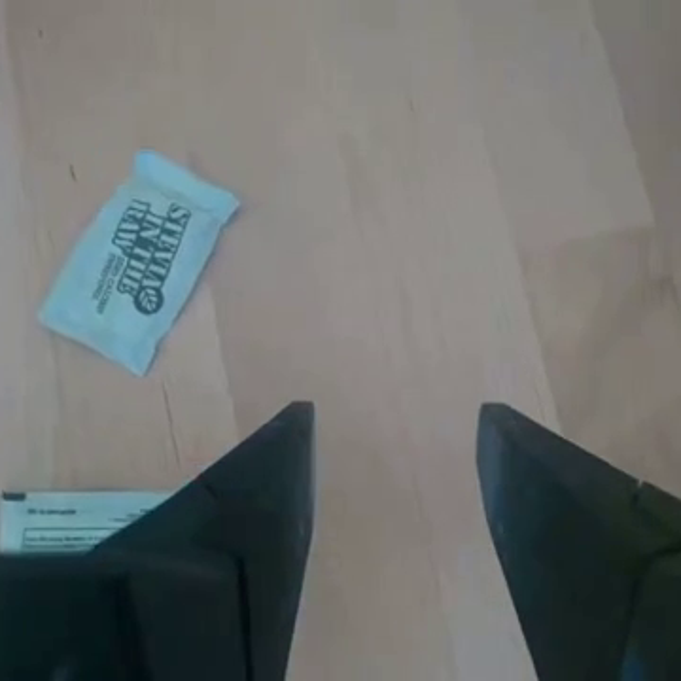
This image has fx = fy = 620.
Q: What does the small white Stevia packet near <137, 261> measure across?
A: ~0.034 meters
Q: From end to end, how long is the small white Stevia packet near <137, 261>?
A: ~0.058 meters
